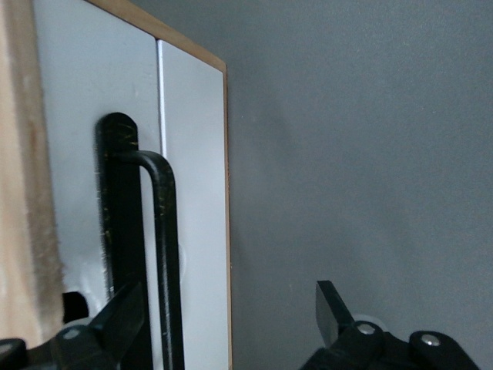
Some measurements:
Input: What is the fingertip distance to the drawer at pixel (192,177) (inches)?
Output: Estimated at 4.3 in.
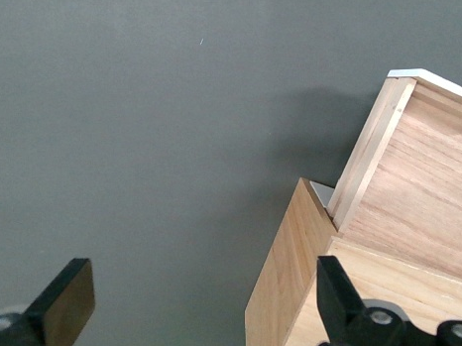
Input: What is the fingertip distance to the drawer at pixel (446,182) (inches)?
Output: Estimated at 16.8 in.
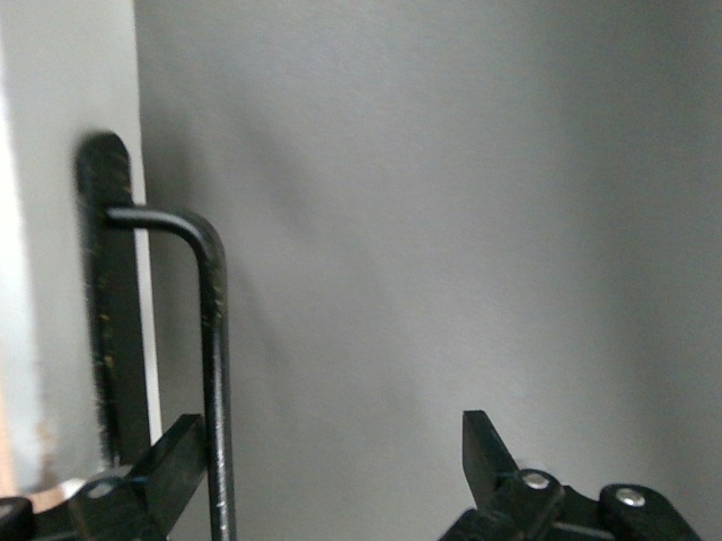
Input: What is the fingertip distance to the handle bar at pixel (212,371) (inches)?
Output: Estimated at 2.1 in.
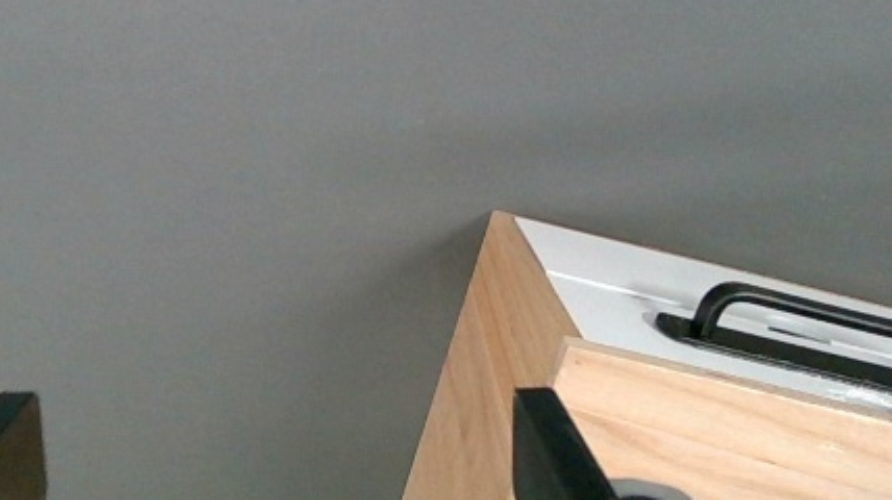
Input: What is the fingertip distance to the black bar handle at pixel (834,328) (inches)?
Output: Estimated at 15.9 in.
